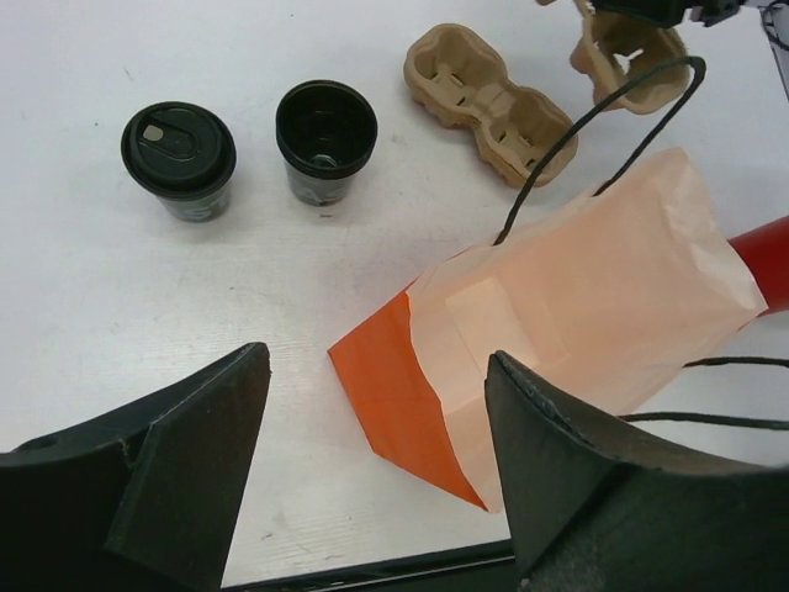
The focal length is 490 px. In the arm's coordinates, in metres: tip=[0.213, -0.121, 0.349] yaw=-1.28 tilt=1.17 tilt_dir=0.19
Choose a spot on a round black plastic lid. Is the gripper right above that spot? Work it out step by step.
Round black plastic lid: pixel (176, 144)
Going straight down, the gripper lands at: (311, 412)
Error right in the picture ≈ -0.127 m
Error up in the picture ≈ 0.206 m
Picture right, in the arm's axes = (cos(yaw), sin(yaw)) = (cos(-1.28), sin(-1.28)) = (0.287, -0.958)
Picture up, in the arm's axes = (-sin(yaw), cos(yaw)) = (0.958, 0.287)
Move = error right * picture right + error up * picture up = -0.127 * (0.287, -0.958) + 0.206 * (0.958, 0.287) = (0.161, 0.181) m
Target = tip + move = (0.213, -0.121) + (0.161, 0.181) = (0.374, 0.060) m
Distance to move = sqrt(0.161^2 + 0.181^2) = 0.242 m
Lined up (within 0.02 m)? 0.242 >= 0.02, so no
